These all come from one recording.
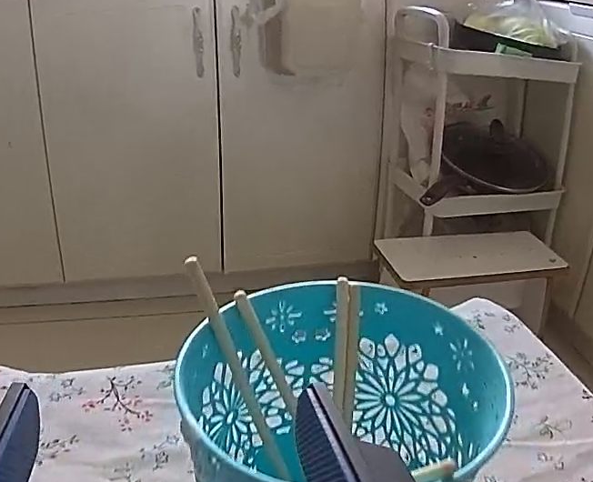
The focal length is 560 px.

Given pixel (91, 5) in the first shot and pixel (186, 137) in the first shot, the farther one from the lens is pixel (186, 137) in the first shot.
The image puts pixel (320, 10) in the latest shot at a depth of 38.6 inches.
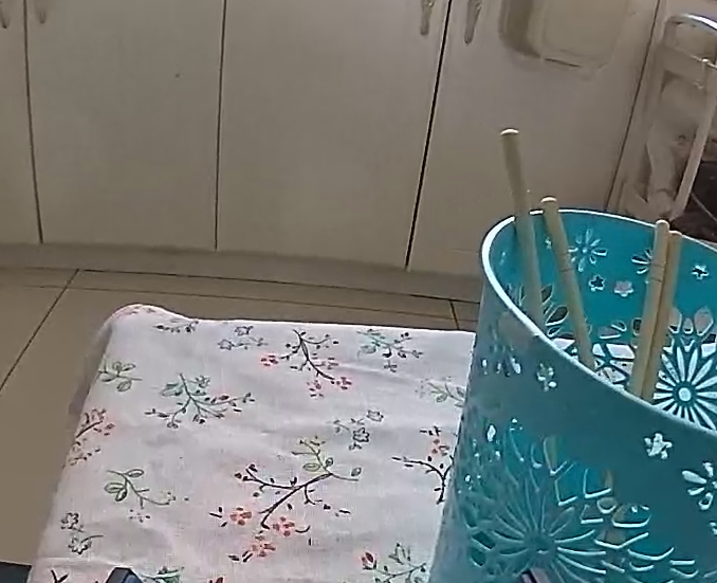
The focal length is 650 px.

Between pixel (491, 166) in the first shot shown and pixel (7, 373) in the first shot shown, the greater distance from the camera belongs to pixel (491, 166) in the first shot shown.
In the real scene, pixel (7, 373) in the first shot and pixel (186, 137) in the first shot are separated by 31.8 inches, point to point.
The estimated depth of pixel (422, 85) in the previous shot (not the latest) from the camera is 42.8 inches.
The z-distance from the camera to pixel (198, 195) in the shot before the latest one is 48.0 inches.
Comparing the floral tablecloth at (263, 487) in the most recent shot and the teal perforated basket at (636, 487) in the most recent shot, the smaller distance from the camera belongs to the teal perforated basket.
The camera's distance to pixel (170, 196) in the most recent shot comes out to 47.7 inches.
